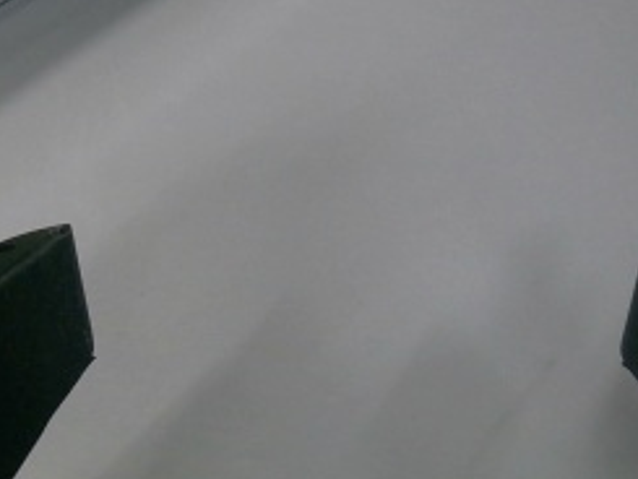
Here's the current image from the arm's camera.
Could you estimate how far the point at (183, 438) is from the camera, in centimetres? Number only. 11.9
Estimate the camera's range to the point at (527, 212). (Unit: centimetres) Number only. 13.9
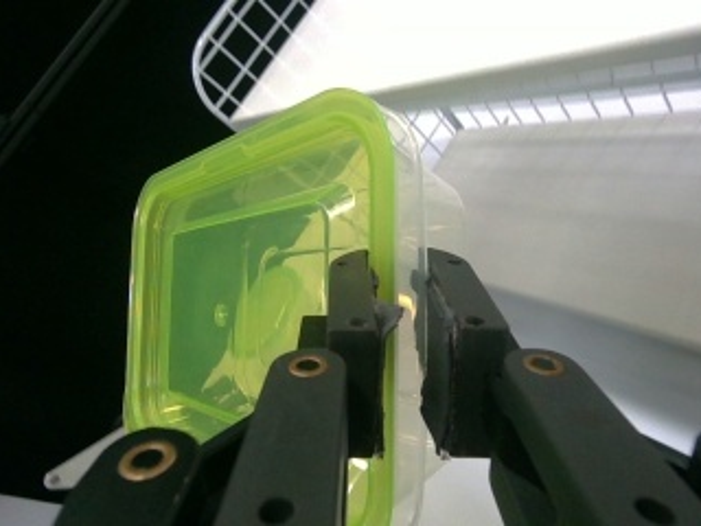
Could you estimate how far the point at (336, 332) is from the camera, in centimetres? Number only. 7.9
Estimate the camera's range to the point at (513, 143). (Unit: centimetres) Number only. 41.2
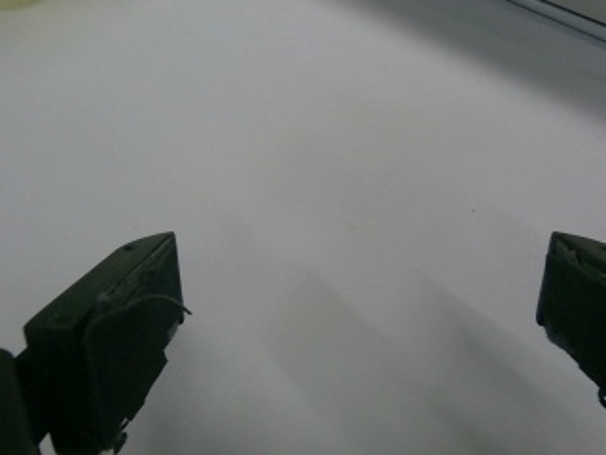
Could you estimate how far the point at (362, 131) is from the camera, in centimetres? Number only. 15.8
Estimate the camera's range to the point at (214, 48). (Unit: centimetres) Number only. 19.0
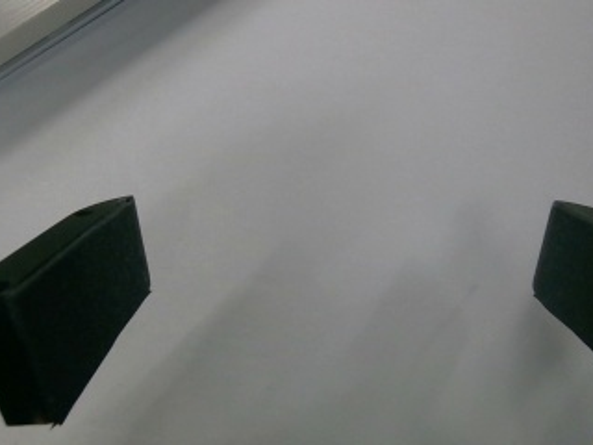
Could you estimate how far the point at (278, 173) is from the camera, in centimetres? Number only. 14.5
Estimate the camera's range to the point at (527, 39). (Unit: centimetres) Number only. 15.7
